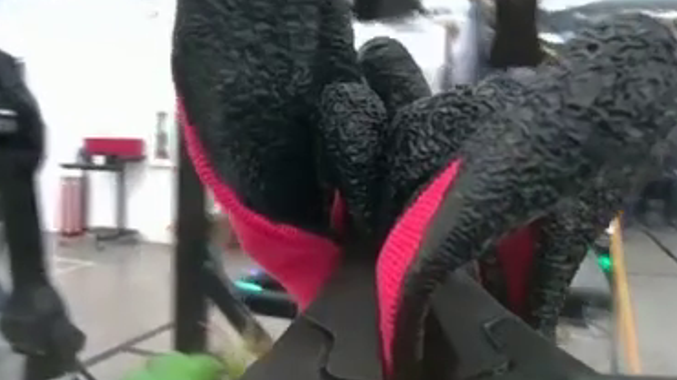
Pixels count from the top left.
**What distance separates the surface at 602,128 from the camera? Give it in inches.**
2.8 in

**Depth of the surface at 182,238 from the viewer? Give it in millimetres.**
694 mm

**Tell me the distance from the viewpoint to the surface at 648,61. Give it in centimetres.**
7.0 cm

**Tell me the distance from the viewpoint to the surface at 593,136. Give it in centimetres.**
7.1 cm

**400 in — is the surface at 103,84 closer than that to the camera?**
yep

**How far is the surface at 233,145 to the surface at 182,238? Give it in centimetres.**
62.1 cm

